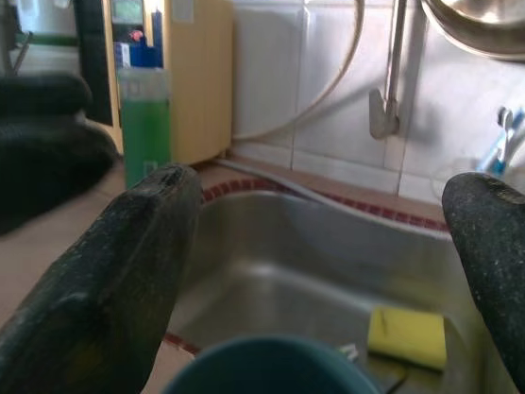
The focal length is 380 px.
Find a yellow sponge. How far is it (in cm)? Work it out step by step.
Pixel: (408, 334)
Edges: (369, 331), (445, 343)
Size in pixels = √((445 − 369)² + (343 − 331)²) = 77 px
Actual size ≈ 9.1 cm
Depth = focal length × actual size ÷ size in pixels = 380 × 9.1 ÷ 77 = 44.9 cm
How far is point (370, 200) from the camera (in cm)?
55.7
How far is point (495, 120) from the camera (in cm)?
49.9
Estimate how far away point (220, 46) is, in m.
0.611
